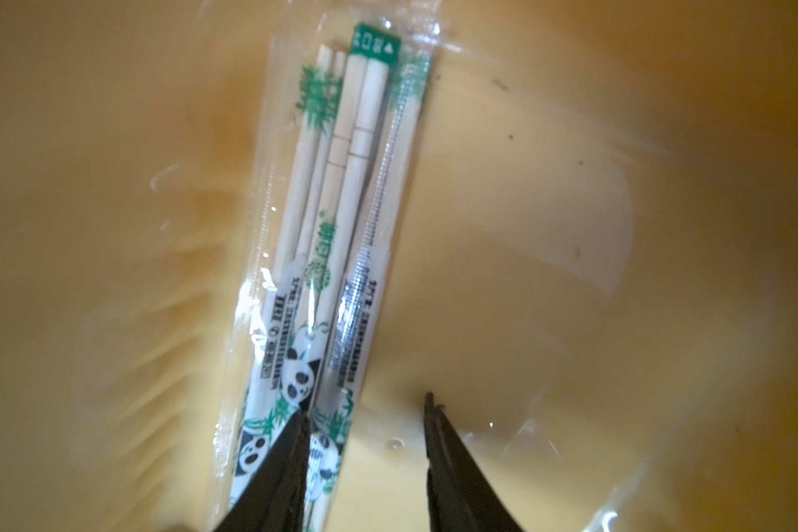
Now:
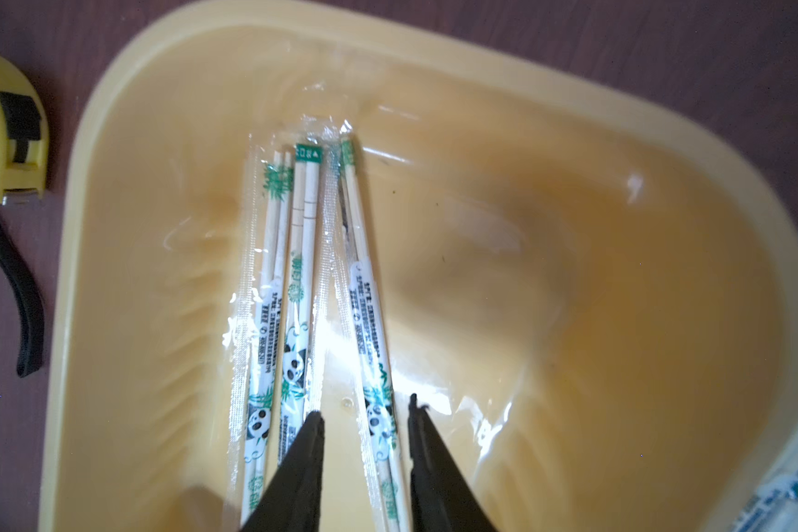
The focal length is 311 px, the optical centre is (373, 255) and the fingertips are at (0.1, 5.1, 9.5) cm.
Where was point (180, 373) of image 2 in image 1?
[159, 390]
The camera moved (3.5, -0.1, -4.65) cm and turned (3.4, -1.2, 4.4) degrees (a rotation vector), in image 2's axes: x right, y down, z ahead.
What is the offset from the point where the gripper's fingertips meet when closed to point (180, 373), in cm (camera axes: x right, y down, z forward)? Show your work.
Match in image 1: (159, 390)
Lens distortion: small
Corrected for the turn = (159, 390) rotated by (-3.4, 1.2, -4.4) degrees = (174, 427)
Disparity in y = 427 − 373 = 54 px
Pixels from centre = 427 − 255 = 172 px
Depth = (focal length × move down − pixels from centre × move ahead) / disparity = (311 × (-0.1) − 172 × (-4.65)) / 54 = (-31.1 − (-799.8)) / 54 = 768.7 / 54 = 14.2 cm
Right of the camera ≈ -8.8 cm
Down from the camera ≈ 5.1 cm
Offset = (right, down, depth) − fingertips = (-8.8, 5.1, 14.2) − (0.1, 5.1, 9.5) = (-8.9, 0.0, 4.7) cm
Between the fingers? no
